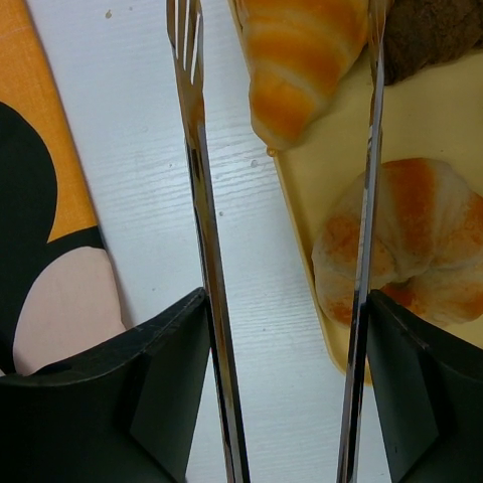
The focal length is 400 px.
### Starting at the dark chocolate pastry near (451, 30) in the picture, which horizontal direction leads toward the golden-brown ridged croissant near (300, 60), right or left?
left

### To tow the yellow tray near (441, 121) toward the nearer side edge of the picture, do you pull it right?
yes

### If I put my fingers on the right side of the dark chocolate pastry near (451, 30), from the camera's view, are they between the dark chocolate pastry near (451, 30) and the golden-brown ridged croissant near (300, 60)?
no

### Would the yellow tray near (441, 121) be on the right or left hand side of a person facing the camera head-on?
left

